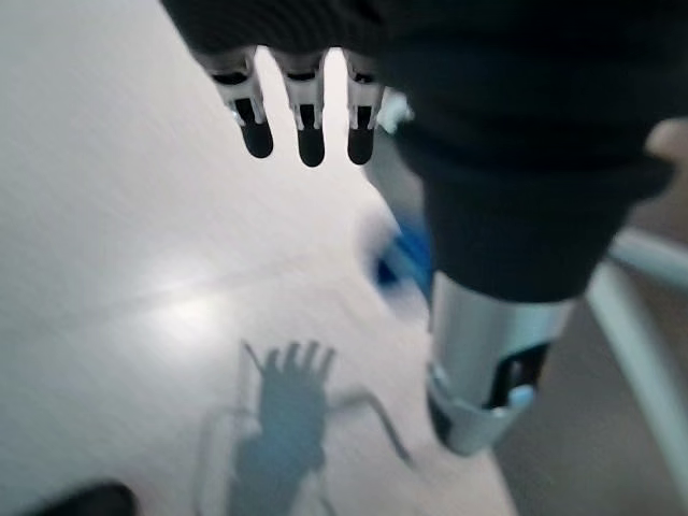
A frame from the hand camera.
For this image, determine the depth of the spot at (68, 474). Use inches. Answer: 12.5 in
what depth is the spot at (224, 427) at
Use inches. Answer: 14.7 in
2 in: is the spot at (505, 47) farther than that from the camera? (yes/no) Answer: yes
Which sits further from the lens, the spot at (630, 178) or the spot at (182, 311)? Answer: the spot at (182, 311)
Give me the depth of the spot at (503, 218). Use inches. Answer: 3.8 in
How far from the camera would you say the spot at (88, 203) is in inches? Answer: 16.4 in
